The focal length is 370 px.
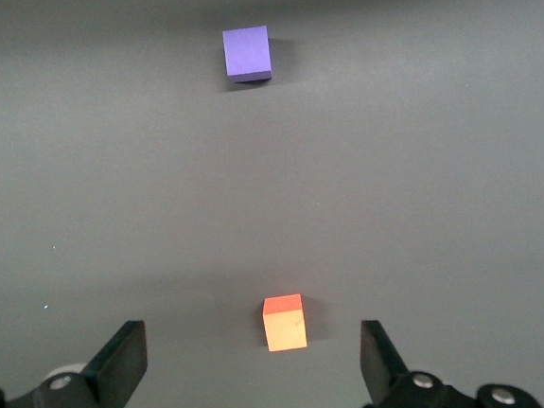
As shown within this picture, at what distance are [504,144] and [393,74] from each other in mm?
207

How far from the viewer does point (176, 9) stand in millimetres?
555

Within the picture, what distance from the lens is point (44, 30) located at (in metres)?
0.566

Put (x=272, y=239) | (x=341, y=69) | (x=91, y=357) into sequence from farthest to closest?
(x=91, y=357) → (x=272, y=239) → (x=341, y=69)

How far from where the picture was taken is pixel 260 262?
61.2 cm

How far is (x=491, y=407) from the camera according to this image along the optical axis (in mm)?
92

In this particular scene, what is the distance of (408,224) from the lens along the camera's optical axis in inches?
23.34

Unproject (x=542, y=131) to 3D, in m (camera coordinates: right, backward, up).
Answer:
(0.418, -0.562, 0.113)

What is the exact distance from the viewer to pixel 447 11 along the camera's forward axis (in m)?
0.542

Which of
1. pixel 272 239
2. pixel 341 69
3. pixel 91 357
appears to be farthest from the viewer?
pixel 91 357

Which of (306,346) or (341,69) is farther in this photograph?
(306,346)

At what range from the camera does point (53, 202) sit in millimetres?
608

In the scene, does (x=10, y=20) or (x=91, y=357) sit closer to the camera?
(x=10, y=20)

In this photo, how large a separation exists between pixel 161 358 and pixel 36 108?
471mm

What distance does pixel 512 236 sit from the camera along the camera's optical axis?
0.590m

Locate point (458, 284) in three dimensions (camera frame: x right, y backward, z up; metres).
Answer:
(0.309, -0.606, -0.134)

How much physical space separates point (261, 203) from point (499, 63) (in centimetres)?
42.0

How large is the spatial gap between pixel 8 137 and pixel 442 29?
70.8 centimetres

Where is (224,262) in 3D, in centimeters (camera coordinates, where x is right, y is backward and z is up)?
(-7.9, -61.4, -9.8)

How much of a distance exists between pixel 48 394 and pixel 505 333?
0.709m

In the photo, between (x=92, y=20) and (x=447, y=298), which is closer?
(x=92, y=20)

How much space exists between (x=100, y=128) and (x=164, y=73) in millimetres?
136

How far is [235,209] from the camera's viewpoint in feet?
1.966
